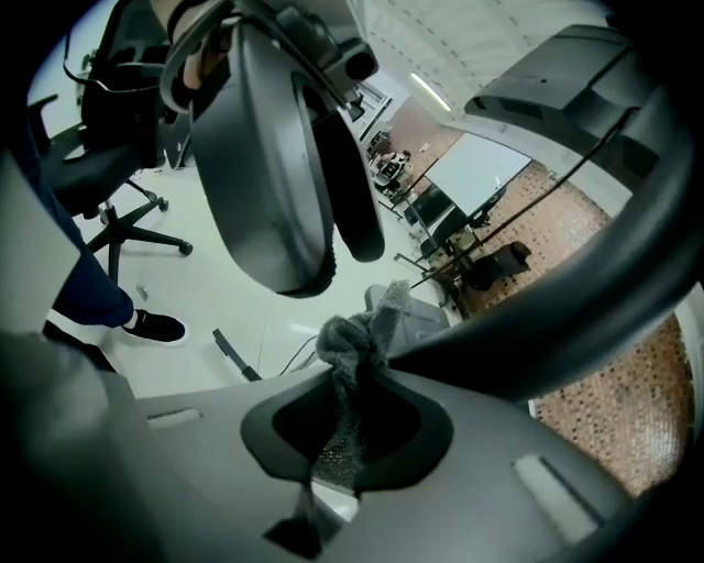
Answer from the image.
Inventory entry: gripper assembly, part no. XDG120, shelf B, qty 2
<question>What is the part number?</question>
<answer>XDG120</answer>
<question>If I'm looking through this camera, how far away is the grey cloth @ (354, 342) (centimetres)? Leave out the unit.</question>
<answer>8.4</answer>
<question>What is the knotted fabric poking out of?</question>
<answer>A dark-edged opening in a grey surface</answer>
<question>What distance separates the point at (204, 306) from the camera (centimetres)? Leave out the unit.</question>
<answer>58.0</answer>
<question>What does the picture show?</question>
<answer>A fisheye view of a room with a dark gripper above a grey surface with a knotted grey cloth in its opening, plus an office chair, a person's leg, a whiteboard and a brick-patterned wall.</answer>
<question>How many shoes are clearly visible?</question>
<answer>One</answer>
